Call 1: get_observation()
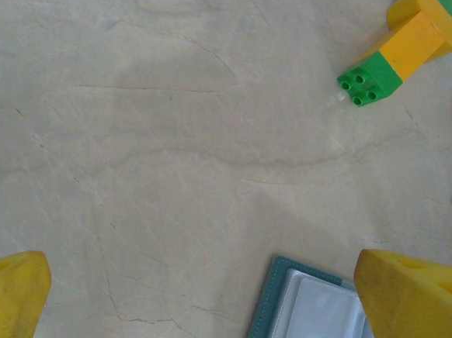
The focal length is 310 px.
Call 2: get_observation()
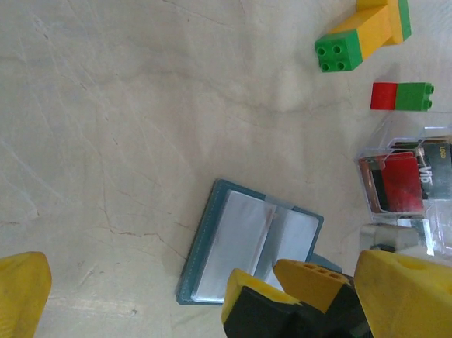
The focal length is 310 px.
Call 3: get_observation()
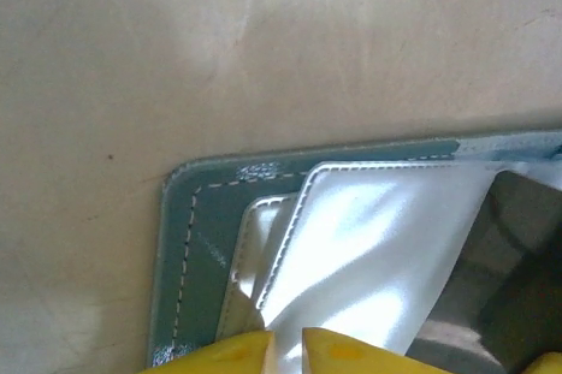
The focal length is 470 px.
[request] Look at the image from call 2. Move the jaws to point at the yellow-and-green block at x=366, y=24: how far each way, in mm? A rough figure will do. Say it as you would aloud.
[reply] one hundred fifty-five millimetres to the right / fifty-seven millimetres up
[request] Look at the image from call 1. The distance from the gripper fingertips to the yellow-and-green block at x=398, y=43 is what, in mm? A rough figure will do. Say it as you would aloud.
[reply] two hundred thirty-nine millimetres
